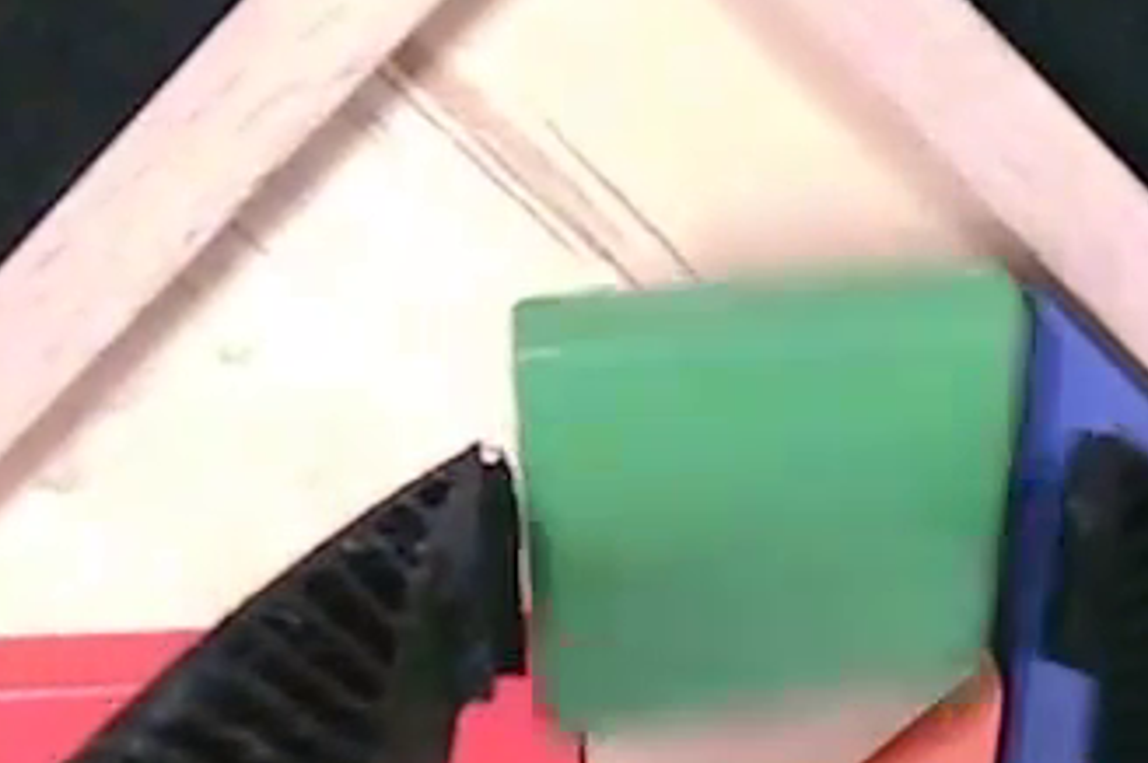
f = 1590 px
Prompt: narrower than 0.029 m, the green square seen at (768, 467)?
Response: No.

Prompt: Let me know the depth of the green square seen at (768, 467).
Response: Approx. 4.9 in.

